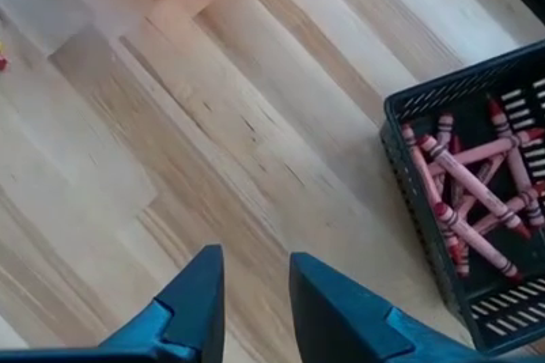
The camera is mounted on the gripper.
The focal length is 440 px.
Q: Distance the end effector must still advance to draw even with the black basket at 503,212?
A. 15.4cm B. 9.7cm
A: A. 15.4cm
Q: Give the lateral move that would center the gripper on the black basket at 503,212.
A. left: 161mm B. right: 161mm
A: B. right: 161mm
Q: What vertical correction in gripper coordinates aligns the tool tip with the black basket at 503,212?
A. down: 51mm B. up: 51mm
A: A. down: 51mm
